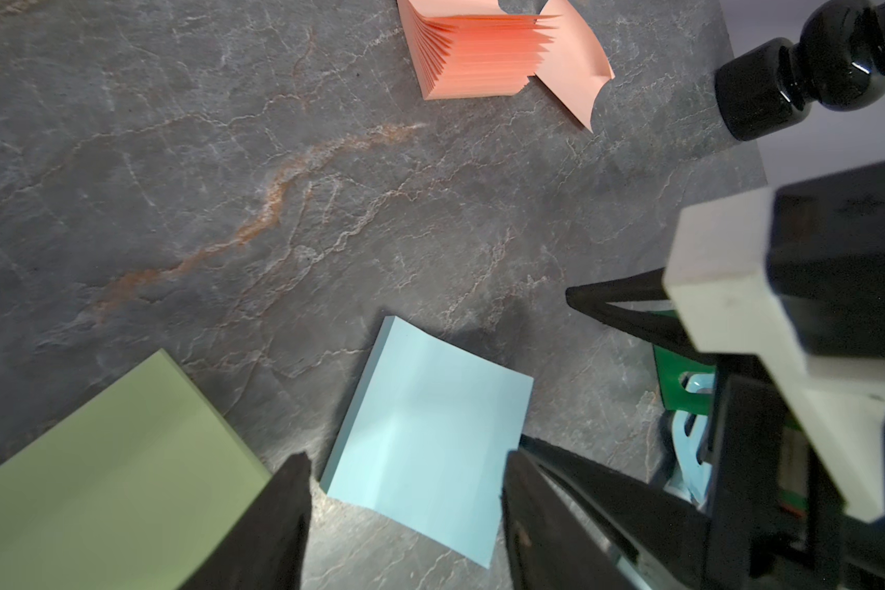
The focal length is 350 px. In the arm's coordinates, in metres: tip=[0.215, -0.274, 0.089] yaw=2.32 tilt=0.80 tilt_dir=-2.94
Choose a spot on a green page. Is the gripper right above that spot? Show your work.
Green page: pixel (109, 508)
Where the gripper would land: (324, 423)
Gap right in the picture ≈ -0.074 m
Gap up in the picture ≈ -0.020 m
Picture right, in the arm's axes = (cos(yaw), sin(yaw)) = (cos(2.32), sin(2.32)) = (-0.681, 0.732)
Picture up, in the arm's axes = (-sin(yaw), cos(yaw)) = (-0.732, -0.681)
Move = gap right × picture right + gap up × picture up = -0.074 × (-0.681, 0.732) + (-0.020) × (-0.732, -0.681) = (0.065, -0.041) m
Target = tip + move = (0.215, -0.274) + (0.065, -0.041) = (0.280, -0.315) m
Length of the move = √(0.065² + (-0.041)²) = 0.077 m
Lined up (within 0.02 m)? 0.077 ≥ 0.02, so no
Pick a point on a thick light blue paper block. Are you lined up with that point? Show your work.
Thick light blue paper block: pixel (431, 428)
Where the gripper would land: (324, 423)
Gap right in the picture ≈ 0.044 m
Gap up in the picture ≈ -0.003 m
Picture right, in the arm's axes = (cos(yaw), sin(yaw)) = (cos(2.32), sin(2.32)) = (-0.681, 0.732)
Picture up, in the arm's axes = (-sin(yaw), cos(yaw)) = (-0.732, -0.681)
Move = gap right × picture right + gap up × picture up = 0.044 × (-0.681, 0.732) + (-0.003) × (-0.732, -0.681) = (-0.028, 0.034) m
Target = tip + move = (0.215, -0.274) + (-0.028, 0.034) = (0.187, -0.240) m
Length of the move = √((-0.028)² + 0.034²) = 0.044 m
Lined up (within 0.02 m)? 0.044 ≥ 0.02, so no
